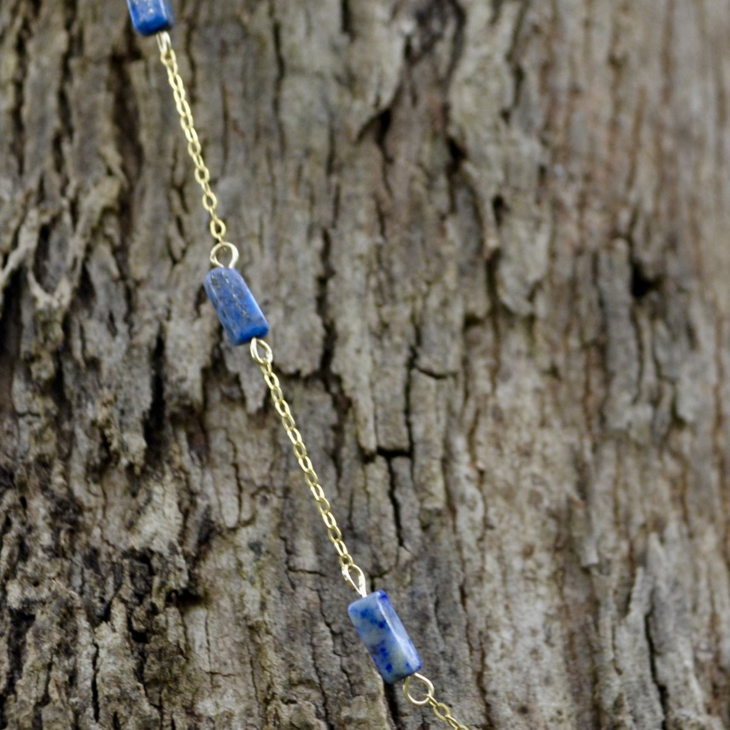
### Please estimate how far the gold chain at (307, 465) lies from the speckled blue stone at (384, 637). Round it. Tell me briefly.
roughly 2 centimetres

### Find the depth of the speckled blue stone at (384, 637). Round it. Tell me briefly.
Looks like 18 centimetres.

